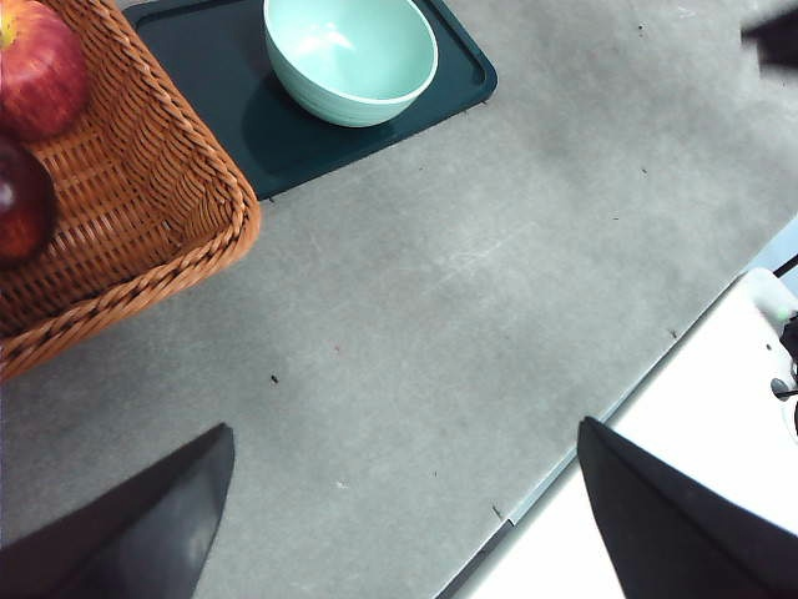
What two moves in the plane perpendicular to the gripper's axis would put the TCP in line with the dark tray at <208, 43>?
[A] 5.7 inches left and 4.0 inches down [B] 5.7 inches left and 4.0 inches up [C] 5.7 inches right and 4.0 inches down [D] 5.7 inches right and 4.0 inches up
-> [B] 5.7 inches left and 4.0 inches up
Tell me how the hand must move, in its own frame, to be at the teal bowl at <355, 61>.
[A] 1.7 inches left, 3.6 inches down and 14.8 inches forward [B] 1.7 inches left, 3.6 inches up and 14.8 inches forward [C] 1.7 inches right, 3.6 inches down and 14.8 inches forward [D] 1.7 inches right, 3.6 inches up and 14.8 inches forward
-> [B] 1.7 inches left, 3.6 inches up and 14.8 inches forward
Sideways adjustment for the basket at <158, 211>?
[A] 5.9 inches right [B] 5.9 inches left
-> [B] 5.9 inches left
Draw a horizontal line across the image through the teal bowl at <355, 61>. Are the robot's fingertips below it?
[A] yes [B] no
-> [A] yes
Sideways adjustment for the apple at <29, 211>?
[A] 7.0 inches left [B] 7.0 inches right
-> [A] 7.0 inches left
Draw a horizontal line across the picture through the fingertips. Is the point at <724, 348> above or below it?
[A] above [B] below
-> [A] above
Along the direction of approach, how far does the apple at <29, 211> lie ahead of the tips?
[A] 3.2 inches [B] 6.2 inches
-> [B] 6.2 inches
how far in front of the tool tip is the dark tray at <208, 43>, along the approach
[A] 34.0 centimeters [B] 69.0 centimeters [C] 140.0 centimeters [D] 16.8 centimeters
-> [A] 34.0 centimeters
